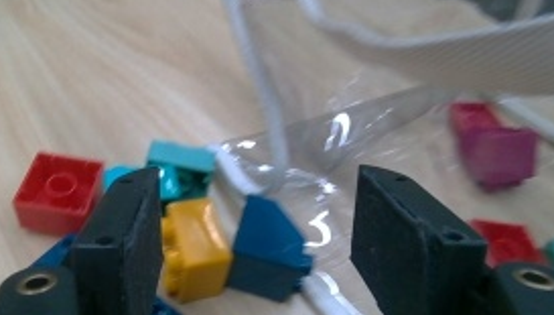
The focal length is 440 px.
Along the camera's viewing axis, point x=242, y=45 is seven inches out.
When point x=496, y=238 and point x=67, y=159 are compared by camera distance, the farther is point x=496, y=238.
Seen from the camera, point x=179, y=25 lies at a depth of thirteen inches.
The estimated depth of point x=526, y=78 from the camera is five inches.
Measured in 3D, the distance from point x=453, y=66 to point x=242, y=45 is three inches.
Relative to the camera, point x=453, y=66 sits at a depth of five inches.
